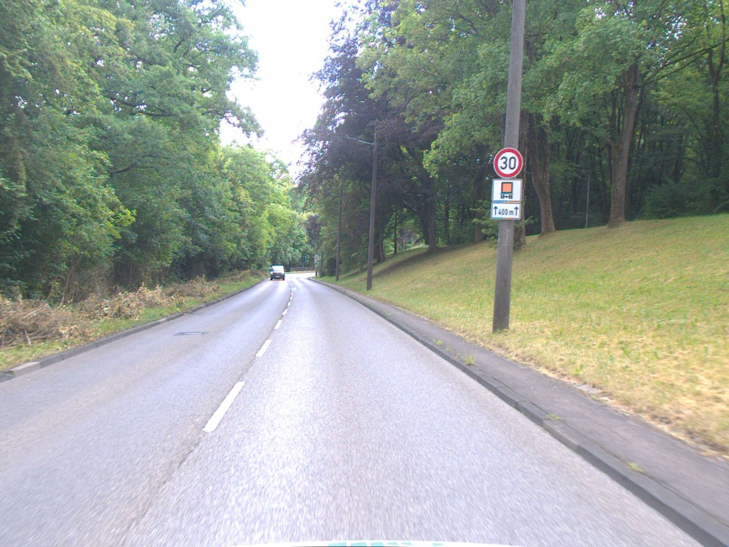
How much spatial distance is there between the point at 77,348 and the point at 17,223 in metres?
3.90

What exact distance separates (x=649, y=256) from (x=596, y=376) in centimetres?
1205

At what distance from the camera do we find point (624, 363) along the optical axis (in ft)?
31.3

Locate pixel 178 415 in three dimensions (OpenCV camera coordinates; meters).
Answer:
(-1.96, 1.43, 7.73)

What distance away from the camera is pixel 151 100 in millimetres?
28672

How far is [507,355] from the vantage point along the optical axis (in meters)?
12.6

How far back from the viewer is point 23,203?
15731mm

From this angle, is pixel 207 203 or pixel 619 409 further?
pixel 207 203

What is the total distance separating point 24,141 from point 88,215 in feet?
11.0

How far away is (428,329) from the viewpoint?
704 inches

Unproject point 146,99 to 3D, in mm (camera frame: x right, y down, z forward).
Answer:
(-8615, -6533, 28825)

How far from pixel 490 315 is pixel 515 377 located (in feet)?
27.9

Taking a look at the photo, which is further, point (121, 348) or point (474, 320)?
point (474, 320)

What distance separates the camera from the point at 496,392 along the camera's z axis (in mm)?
9303

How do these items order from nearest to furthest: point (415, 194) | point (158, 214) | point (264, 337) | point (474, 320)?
point (264, 337), point (474, 320), point (158, 214), point (415, 194)

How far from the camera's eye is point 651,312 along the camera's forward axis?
1333 centimetres

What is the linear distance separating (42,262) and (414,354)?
1203cm

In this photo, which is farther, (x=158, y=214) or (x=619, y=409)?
(x=158, y=214)

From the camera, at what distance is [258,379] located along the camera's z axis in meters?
10.3

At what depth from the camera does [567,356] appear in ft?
36.8

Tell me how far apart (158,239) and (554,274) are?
16.5 metres

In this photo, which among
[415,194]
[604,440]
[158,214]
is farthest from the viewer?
[415,194]

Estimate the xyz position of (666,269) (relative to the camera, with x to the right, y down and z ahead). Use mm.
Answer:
(7199, -97, 17698)
